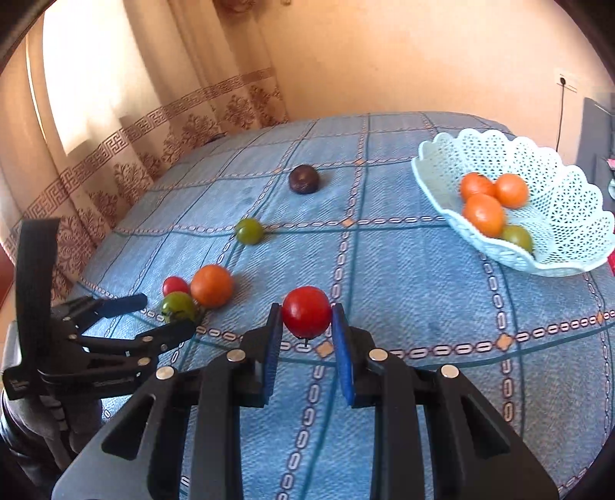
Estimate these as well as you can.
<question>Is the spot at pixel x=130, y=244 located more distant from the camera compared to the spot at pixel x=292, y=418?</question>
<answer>Yes</answer>
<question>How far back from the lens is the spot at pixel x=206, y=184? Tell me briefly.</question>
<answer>The spot at pixel x=206, y=184 is at a depth of 0.389 meters.</answer>
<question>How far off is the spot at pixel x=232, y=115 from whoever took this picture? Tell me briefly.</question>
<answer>From the viewpoint of this photo, the spot at pixel x=232, y=115 is 0.751 meters away.</answer>
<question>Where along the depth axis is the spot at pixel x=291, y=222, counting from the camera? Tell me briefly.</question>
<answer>The spot at pixel x=291, y=222 has a depth from the camera of 0.258 meters.</answer>
